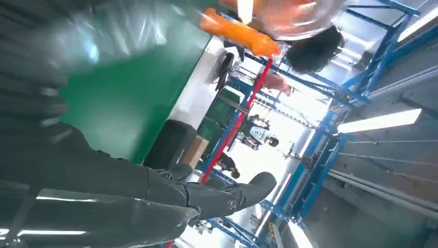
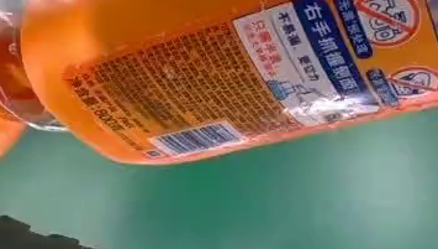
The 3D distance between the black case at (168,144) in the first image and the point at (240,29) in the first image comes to 52.7 cm.
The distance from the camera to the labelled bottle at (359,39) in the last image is 12.6 cm.
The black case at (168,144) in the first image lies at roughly 92.6 cm from the camera.
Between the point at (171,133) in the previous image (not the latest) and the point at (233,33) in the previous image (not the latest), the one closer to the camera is the point at (233,33) in the previous image (not the latest).
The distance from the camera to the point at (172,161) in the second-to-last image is 93.2 cm.
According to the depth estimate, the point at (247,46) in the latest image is 13.6 cm from the camera.
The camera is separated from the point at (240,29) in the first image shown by 69.1 cm.
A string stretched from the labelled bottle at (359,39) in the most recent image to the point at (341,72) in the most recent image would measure 1.1 cm.
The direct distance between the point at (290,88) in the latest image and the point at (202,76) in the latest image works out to 2.4 cm.
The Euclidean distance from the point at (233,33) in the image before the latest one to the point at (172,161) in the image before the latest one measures 55.3 cm.
